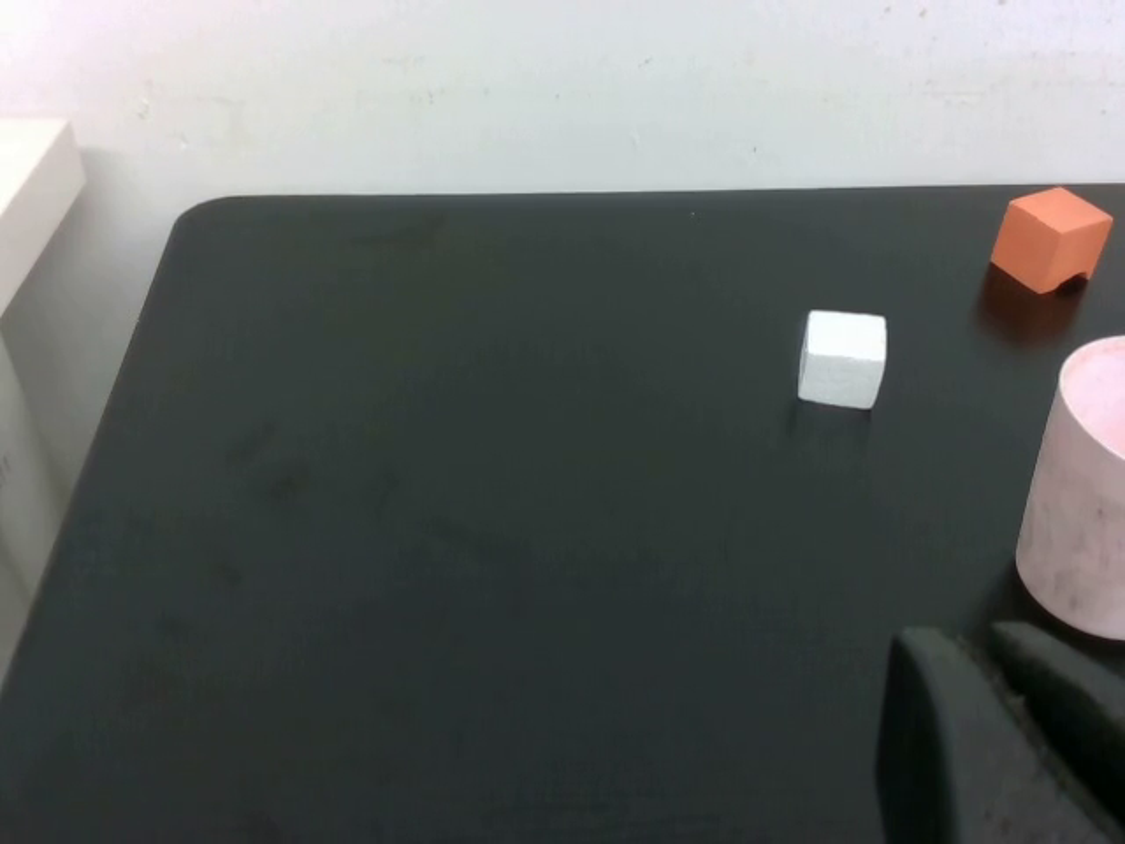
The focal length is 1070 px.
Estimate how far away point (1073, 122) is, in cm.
64.6
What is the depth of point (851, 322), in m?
0.50
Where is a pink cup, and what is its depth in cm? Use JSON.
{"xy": [1076, 491], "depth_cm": 37.1}
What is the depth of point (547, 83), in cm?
60.4
